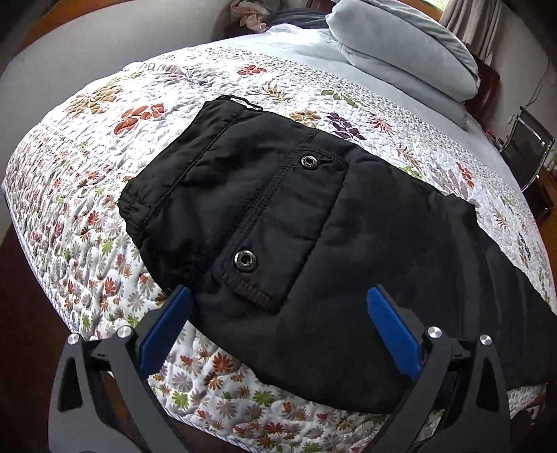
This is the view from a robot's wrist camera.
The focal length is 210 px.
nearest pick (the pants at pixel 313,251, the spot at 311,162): pants at pixel 313,251
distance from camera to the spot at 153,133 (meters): 0.202
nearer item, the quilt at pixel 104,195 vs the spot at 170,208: spot at 170,208
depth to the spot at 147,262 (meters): 0.104
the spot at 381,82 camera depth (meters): 0.656
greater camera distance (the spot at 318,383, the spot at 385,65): spot at 385,65
